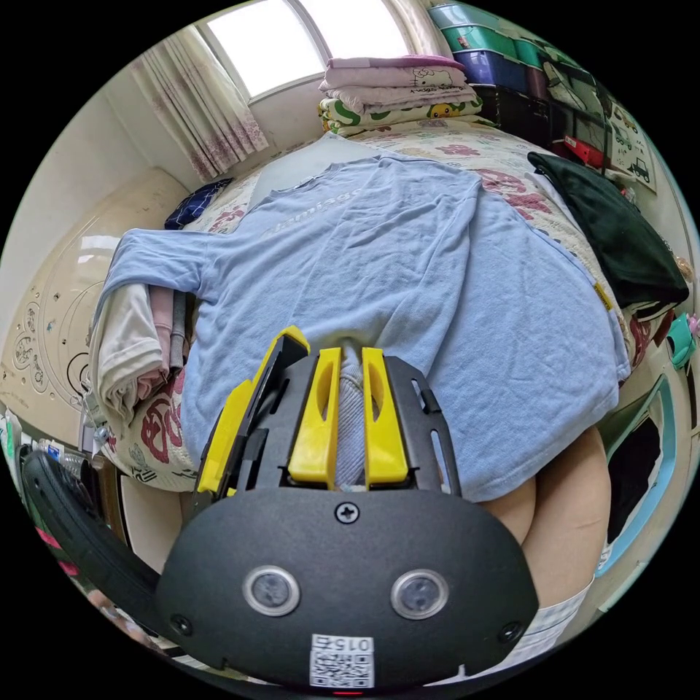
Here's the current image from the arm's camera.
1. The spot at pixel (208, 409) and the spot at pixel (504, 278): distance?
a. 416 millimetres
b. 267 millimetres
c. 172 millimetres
a.
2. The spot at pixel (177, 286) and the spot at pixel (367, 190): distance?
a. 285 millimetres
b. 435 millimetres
b.
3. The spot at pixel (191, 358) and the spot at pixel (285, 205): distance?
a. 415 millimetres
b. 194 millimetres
a.
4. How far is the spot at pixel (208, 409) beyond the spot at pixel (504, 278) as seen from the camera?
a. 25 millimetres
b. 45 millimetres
b.
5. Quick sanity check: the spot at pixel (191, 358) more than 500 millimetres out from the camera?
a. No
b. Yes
a.
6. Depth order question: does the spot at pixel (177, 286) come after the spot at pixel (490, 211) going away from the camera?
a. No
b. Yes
b.
